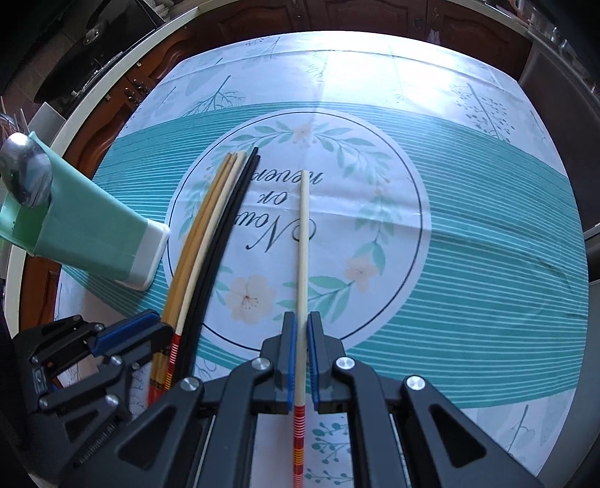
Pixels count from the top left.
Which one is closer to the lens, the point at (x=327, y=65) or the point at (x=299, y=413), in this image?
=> The point at (x=299, y=413) is closer to the camera.
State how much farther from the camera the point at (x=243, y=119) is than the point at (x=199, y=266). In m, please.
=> About 0.036 m.
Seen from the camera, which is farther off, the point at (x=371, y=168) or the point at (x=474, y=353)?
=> That would be the point at (x=371, y=168).
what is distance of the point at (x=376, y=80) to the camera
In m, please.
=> Around 0.165 m.
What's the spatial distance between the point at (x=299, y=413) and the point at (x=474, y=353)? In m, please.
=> Roughly 0.105 m in a straight line.
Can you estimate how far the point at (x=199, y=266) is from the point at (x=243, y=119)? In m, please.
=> It comes to 0.136 m.
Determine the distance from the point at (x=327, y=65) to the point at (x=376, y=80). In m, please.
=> About 0.061 m.
